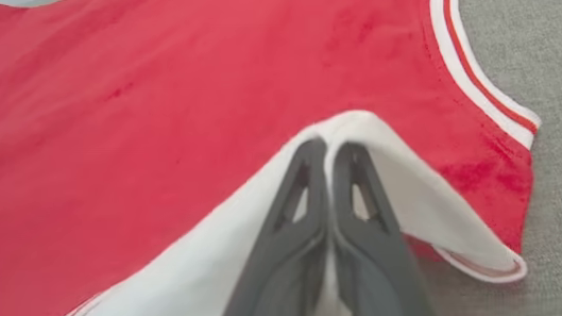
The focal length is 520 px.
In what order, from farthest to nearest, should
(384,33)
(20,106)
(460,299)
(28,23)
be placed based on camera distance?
1. (28,23)
2. (20,106)
3. (384,33)
4. (460,299)

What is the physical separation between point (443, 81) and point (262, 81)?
0.309ft

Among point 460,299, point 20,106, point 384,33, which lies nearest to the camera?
point 460,299

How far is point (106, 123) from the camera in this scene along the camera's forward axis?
0.302 metres

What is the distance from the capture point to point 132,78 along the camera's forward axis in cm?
32.0

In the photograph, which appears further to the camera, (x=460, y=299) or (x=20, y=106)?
(x=20, y=106)

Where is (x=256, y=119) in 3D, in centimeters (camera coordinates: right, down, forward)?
(-1.1, -1.9, 25.6)

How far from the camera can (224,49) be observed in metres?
0.302

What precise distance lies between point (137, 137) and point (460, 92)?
0.167 meters

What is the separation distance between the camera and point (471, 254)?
162mm

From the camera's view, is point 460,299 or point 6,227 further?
point 6,227

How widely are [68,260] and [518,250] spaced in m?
0.196

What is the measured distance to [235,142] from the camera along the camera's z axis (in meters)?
0.252

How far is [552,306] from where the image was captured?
0.160 meters

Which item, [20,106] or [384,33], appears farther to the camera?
[20,106]

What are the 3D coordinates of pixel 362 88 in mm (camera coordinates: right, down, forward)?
(39, -33, 241)

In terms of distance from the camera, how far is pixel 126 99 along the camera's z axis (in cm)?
30.9

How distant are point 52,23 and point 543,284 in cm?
37.7

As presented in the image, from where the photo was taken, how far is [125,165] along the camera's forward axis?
0.900 ft

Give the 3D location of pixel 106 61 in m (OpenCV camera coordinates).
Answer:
(-0.110, -0.062, 0.347)

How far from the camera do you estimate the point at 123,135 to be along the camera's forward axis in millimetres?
290

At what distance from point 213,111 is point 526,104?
15.2 cm

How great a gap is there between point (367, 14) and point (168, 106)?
0.118 m
